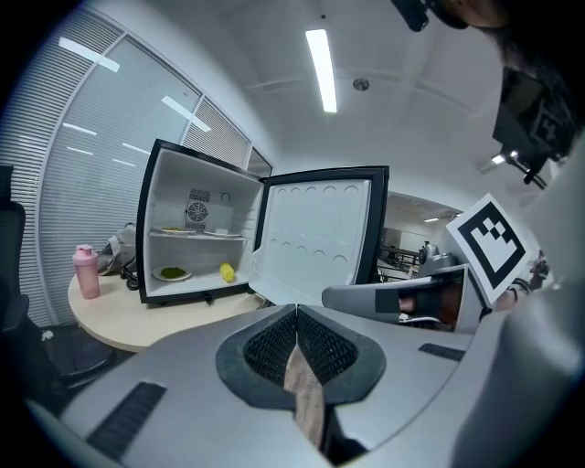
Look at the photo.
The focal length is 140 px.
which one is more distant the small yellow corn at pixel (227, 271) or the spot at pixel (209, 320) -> small yellow corn at pixel (227, 271)
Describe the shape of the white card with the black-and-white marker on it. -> The card is a flat square.
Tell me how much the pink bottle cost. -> Can't tell from the photo.
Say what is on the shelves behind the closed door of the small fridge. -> The fridge door is actually open.
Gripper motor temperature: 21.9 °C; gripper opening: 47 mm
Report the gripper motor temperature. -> 21.9 °C
